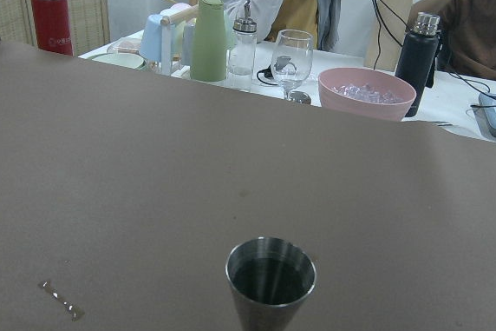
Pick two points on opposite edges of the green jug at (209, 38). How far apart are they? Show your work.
True size ≈ 5.9 cm
Opposite edges: (193, 38), (225, 38)
Size in the image = 225 - 193 = 32 px
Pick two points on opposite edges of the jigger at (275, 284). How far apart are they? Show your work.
True size ≈ 4.5 cm
Opposite edges: (233, 296), (315, 273)
Size in the image = √((315 - 233)² + (296 - 273)²) = 85 px
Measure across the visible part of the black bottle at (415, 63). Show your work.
True size ≈ 6.8 cm
Opposite edges: (399, 59), (430, 68)
Size in the image = √((430 - 399)² + (68 - 59)²) = 32 px
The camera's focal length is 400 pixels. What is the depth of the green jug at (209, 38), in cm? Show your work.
Distance from the camera = focal length · true size / size in the image = 400 · 5.9 / 32 = 73.8 cm
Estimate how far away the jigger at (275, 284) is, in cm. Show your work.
Distance from the camera = focal length · true size / size in the image = 400 · 4.5 / 85 = 21.2 cm
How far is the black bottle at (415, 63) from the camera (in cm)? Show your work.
Distance from the camera = focal length · true size / size in the image = 400 · 6.8 / 32 = 85.0 cm
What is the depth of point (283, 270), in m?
0.227
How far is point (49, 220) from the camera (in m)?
0.384
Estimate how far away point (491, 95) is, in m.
1.032
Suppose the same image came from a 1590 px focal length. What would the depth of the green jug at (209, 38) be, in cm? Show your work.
Distance from the camera = focal length · true size / size in the image = 1590 · 5.9 / 32 = 293.2 cm
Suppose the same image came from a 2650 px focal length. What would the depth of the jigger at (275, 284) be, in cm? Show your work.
Distance from the camera = focal length · true size / size in the image = 2650 · 4.5 / 85 = 140.3 cm
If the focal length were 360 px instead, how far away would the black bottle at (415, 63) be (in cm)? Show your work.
Distance from the camera = focal length · true size / size in the image = 360 · 6.8 / 32 = 76.5 cm
